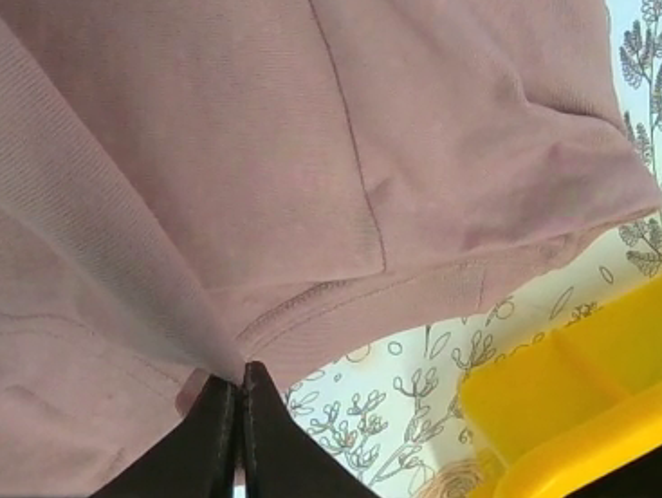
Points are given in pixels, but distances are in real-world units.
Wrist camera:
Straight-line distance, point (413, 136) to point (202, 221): 61 millimeters.
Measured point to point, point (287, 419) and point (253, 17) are 103 millimeters apart.
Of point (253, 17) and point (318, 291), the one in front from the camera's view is point (253, 17).
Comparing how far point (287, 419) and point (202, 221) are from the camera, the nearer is point (287, 419).
